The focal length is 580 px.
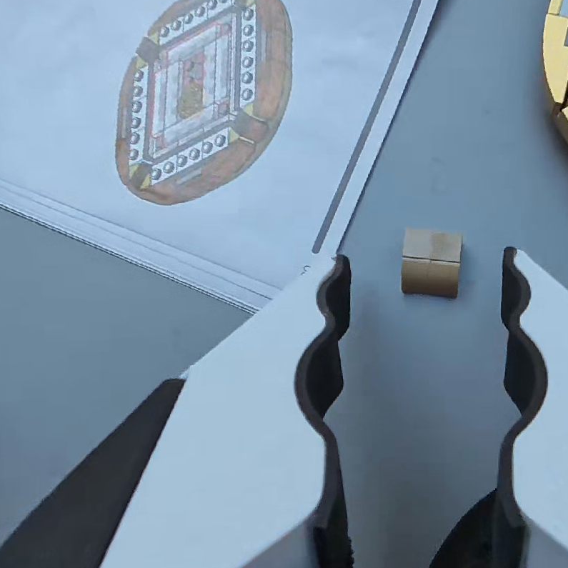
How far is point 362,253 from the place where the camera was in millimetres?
166

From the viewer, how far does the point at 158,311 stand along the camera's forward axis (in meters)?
0.18

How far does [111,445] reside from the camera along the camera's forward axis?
90 millimetres

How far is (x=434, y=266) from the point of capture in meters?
0.15

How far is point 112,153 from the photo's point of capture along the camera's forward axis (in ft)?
0.63

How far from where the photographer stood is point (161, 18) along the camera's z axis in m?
0.19

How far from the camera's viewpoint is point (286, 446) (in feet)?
0.27
